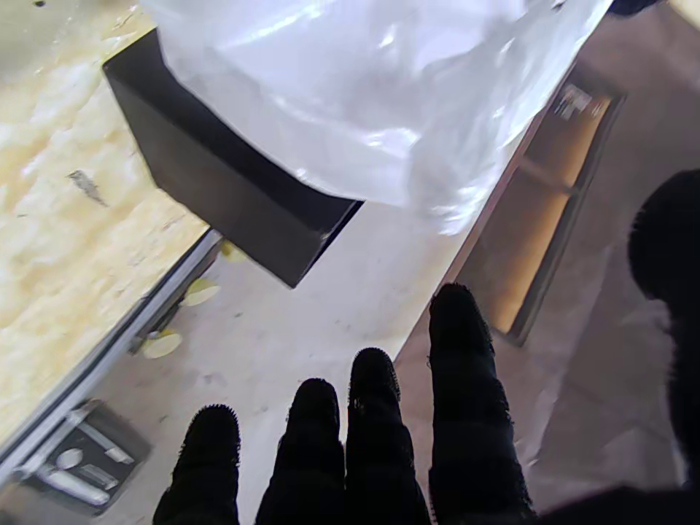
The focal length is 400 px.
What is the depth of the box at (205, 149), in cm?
20.5
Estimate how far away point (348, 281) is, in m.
0.58
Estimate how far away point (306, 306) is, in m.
0.56
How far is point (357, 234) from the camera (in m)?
0.61
